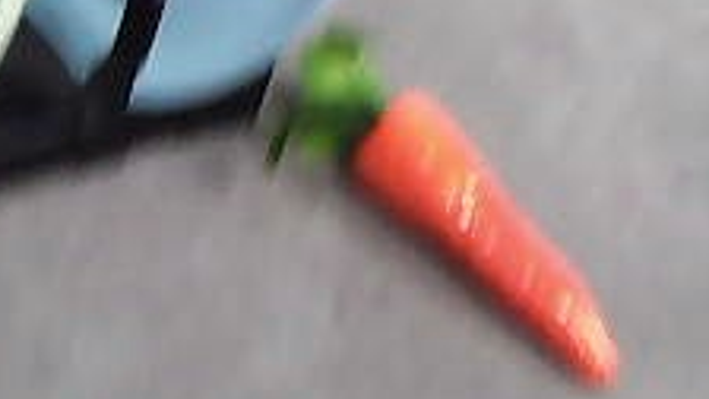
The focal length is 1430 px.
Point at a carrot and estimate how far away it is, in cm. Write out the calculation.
Position in the image: (400, 147)
Edge pixels: (301, 87), (594, 298)
Span in pixels = √((594 − 301)² + (298 − 87)²) = 361 px
Actual span ≈ 14.8 cm
Distance = focal length × actual span ÷ span in pixels = 1430 × 14.8 ÷ 361 = 58.6 cm
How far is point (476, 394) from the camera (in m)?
0.53
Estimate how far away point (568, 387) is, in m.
0.55
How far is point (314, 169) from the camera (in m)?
0.60
